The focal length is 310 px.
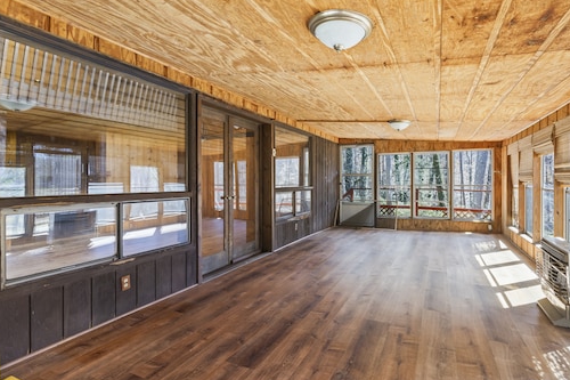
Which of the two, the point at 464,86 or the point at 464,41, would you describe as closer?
the point at 464,41

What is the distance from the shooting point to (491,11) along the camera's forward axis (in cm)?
174

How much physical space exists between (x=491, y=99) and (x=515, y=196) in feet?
11.8

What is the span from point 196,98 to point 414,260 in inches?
150

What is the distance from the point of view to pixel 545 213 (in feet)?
14.4

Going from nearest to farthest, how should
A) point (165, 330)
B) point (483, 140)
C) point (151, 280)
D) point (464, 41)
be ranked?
point (464, 41), point (165, 330), point (151, 280), point (483, 140)

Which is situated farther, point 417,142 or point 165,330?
point 417,142

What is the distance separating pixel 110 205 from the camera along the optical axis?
111 inches

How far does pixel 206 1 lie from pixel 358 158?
692 centimetres

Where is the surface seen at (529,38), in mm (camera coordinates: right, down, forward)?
(1679, -1040, 1996)

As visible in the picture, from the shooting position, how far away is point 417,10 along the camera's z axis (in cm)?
181

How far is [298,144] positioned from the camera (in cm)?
639

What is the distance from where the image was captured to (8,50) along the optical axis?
2.21 m

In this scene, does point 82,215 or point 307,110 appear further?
point 307,110

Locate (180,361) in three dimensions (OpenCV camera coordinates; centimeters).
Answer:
(-70, 116, 219)

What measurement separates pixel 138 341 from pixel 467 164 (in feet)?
25.3

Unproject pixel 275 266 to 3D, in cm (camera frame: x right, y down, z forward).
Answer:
(-12, 109, 450)

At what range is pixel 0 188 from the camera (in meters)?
2.17

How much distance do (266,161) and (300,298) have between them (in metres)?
2.62

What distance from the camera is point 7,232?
2.21 m

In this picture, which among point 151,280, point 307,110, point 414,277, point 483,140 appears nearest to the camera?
point 151,280

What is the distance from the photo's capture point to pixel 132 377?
203 cm

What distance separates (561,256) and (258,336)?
8.99 ft
